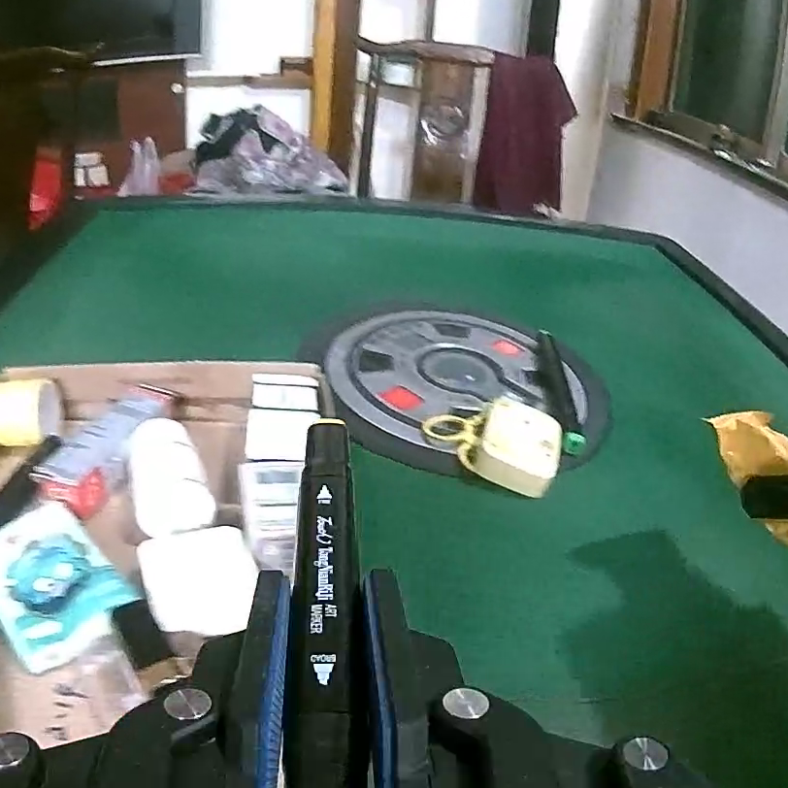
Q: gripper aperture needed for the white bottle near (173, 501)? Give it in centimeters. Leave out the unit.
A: 3.5
